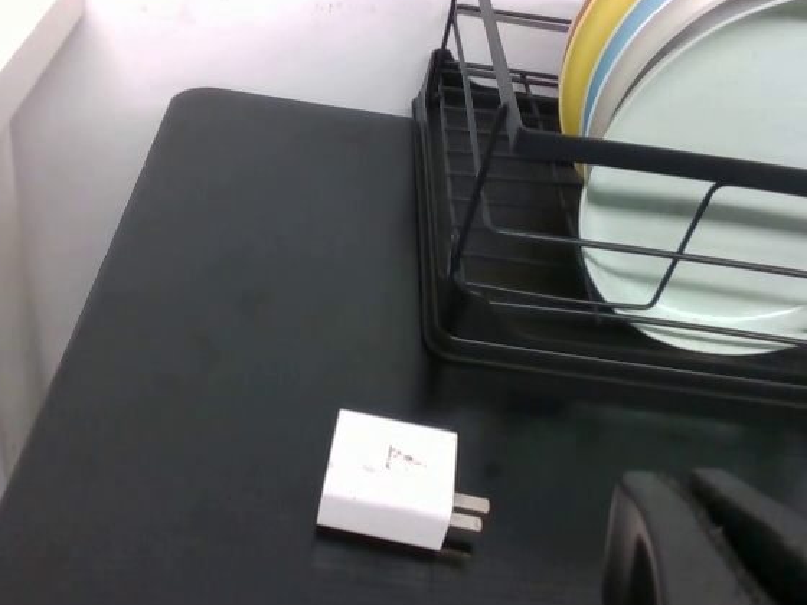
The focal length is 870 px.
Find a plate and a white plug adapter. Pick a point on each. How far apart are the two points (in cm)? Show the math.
Plate: at (725, 95), depth ≈ 42.1 cm
White plug adapter: at (389, 483), depth ≈ 35.6 cm
Gap across the image ≈ 23.9 cm
Depth gap = 42.1 − 35.6 = 6.5 cm
Total distance = √(gap across the image² + depth gap²) = √(23.9² + 6.5²) = 24.8 cm
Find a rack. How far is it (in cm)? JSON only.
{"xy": [510, 297], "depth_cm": 49.5}
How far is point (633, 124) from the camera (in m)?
0.43
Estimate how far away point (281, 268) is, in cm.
50.7
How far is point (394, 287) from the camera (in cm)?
50.9
